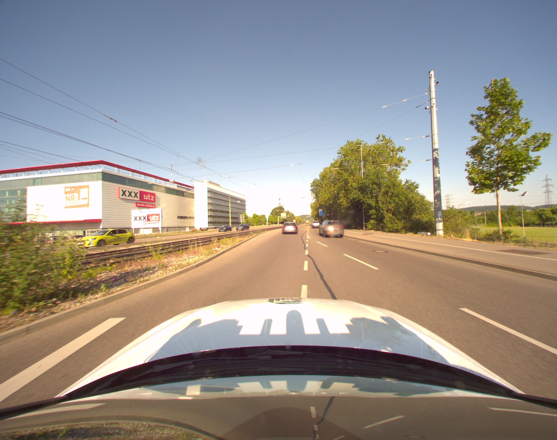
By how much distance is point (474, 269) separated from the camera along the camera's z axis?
20.8 ft

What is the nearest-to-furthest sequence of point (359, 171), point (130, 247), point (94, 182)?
1. point (130, 247)
2. point (359, 171)
3. point (94, 182)

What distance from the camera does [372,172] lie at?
25507 millimetres

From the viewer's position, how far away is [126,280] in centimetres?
541

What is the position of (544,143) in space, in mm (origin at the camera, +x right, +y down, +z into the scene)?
(13371, -3797, 10646)

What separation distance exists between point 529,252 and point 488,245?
86.9 inches

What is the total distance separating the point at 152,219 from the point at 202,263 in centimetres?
4785

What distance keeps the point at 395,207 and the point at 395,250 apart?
12.7 metres

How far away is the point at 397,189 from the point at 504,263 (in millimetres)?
20956

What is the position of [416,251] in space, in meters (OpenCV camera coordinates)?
(6.51, 1.57, 10.13)

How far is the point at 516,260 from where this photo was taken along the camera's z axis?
675 centimetres

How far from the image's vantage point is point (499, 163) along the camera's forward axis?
10.7 m

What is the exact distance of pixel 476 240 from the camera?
1172cm

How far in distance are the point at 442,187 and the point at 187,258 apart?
57.3 ft

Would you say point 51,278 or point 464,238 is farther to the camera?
point 464,238

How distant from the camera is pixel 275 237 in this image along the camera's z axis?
19.9 meters

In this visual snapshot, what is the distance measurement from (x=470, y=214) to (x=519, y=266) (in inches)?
708

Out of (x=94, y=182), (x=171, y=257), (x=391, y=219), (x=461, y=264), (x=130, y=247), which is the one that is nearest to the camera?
(x=461, y=264)

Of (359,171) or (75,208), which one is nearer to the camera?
(359,171)

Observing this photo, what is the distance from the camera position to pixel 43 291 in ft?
12.1

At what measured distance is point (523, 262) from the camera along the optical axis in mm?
6530

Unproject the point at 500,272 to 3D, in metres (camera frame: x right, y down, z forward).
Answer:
(6.17, 1.51, 5.89)

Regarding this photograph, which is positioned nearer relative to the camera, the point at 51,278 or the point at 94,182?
the point at 51,278
